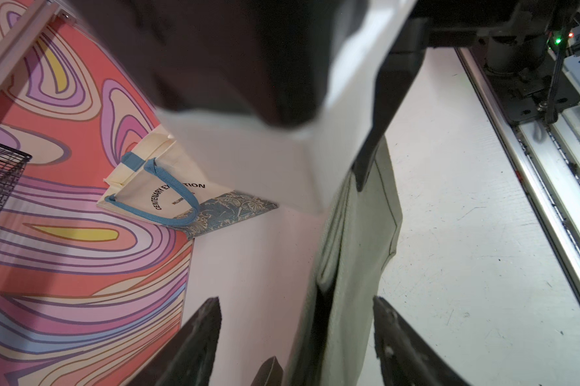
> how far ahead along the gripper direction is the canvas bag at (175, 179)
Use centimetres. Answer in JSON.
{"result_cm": 31.1}
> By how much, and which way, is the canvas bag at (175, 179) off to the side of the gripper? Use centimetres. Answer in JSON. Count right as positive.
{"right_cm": -22.2}
